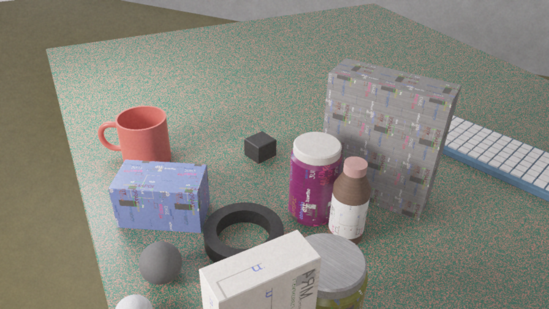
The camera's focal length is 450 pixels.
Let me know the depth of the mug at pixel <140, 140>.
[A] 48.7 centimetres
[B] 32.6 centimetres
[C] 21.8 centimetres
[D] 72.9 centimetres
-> D
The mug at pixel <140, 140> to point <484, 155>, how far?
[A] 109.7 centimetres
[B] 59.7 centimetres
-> B
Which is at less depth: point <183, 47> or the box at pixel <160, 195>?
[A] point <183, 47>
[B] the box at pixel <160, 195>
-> B
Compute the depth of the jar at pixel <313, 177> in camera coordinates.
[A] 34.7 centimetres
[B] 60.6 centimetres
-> B
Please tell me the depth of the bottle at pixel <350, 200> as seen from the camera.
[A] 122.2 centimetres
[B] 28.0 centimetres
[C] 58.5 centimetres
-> C
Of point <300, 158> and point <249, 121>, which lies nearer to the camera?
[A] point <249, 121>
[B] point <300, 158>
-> B
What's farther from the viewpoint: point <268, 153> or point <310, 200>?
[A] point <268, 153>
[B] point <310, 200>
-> A
